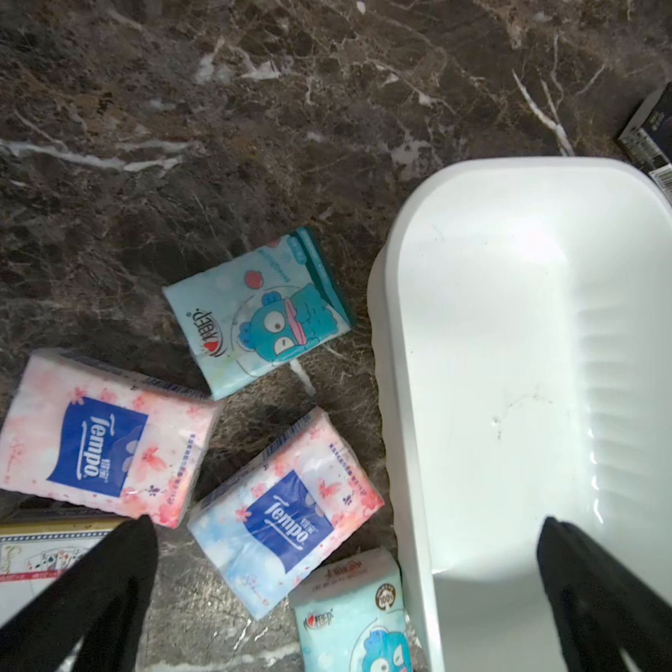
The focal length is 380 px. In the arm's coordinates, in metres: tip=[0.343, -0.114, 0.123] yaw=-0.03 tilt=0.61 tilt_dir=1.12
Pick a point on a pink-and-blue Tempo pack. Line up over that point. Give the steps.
Pink-and-blue Tempo pack: at (287, 511)
Spot straight below the gripper: (307, 459)
Offset right in the picture ≈ -0.008 m
Offset up in the picture ≈ -0.021 m
Picture right, in the arm's axes = (cos(yaw), sin(yaw)) = (cos(-0.03), sin(-0.03)) = (1.000, -0.030)
Picture up, in the arm's axes = (-sin(yaw), cos(yaw)) = (0.030, 1.000)
Move = offset right × picture right + offset up × picture up = -0.008 × (1.000, -0.030) + (-0.021) × (0.030, 1.000) = (-0.009, -0.021) m
Target = tip + move = (0.343, -0.114) + (-0.009, -0.021) = (0.334, -0.135) m
Distance to move = √((-0.009)² + (-0.021)²) = 0.023 m
Lined up already (within 0.02 m)? 0.023 ≥ 0.02, so no
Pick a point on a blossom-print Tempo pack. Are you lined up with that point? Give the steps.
Blossom-print Tempo pack: at (101, 435)
Spot straight below the gripper: (307, 459)
Offset right in the picture ≈ -0.082 m
Offset up in the picture ≈ 0.015 m
Picture right, in the arm's axes = (cos(yaw), sin(yaw)) = (cos(-0.03), sin(-0.03)) = (1.000, -0.030)
Picture up, in the arm's axes = (-sin(yaw), cos(yaw)) = (0.030, 1.000)
Move = offset right × picture right + offset up × picture up = -0.082 × (1.000, -0.030) + 0.015 × (0.030, 1.000) = (-0.082, 0.017) m
Target = tip + move = (0.343, -0.114) + (-0.082, 0.017) = (0.261, -0.097) m
Distance to move = √((-0.082)² + 0.017²) = 0.084 m
Lined up (within 0.02 m)? 0.084 ≥ 0.02, so no
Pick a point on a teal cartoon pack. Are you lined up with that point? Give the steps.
Teal cartoon pack: at (257, 311)
Spot straight below the gripper: (307, 459)
Offset right in the picture ≈ -0.023 m
Offset up in the picture ≈ 0.062 m
Picture right, in the arm's axes = (cos(yaw), sin(yaw)) = (cos(-0.03), sin(-0.03)) = (1.000, -0.030)
Picture up, in the arm's axes = (-sin(yaw), cos(yaw)) = (0.030, 1.000)
Move = offset right × picture right + offset up × picture up = -0.023 × (1.000, -0.030) + 0.062 × (0.030, 1.000) = (-0.021, 0.063) m
Target = tip + move = (0.343, -0.114) + (-0.021, 0.063) = (0.322, -0.051) m
Distance to move = √((-0.021)² + 0.063²) = 0.066 m
Lined up (within 0.02 m)? 0.066 ≥ 0.02, so no
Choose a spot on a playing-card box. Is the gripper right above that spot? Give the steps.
Playing-card box: at (19, 559)
Spot straight below the gripper: (307, 459)
Offset right in the picture ≈ -0.114 m
Offset up in the picture ≈ -0.032 m
Picture right, in the arm's axes = (cos(yaw), sin(yaw)) = (cos(-0.03), sin(-0.03)) = (1.000, -0.030)
Picture up, in the arm's axes = (-sin(yaw), cos(yaw)) = (0.030, 1.000)
Move = offset right × picture right + offset up × picture up = -0.114 × (1.000, -0.030) + (-0.032) × (0.030, 1.000) = (-0.115, -0.029) m
Target = tip + move = (0.343, -0.114) + (-0.115, -0.029) = (0.228, -0.143) m
Distance to move = √((-0.115)² + (-0.029)²) = 0.119 m
Lined up (within 0.02 m)? 0.119 ≥ 0.02, so no
